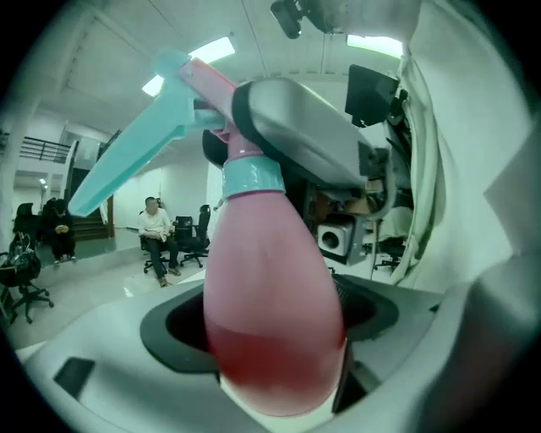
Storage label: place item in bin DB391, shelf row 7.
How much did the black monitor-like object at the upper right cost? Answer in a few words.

Can't tell from the photo.

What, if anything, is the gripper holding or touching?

The gripper is holding a pink spray bottle with a teal trigger.

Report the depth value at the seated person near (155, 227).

About 1.57 metres

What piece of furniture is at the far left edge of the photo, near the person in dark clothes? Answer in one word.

Chair

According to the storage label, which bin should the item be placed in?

The item should be placed in bin DB391.

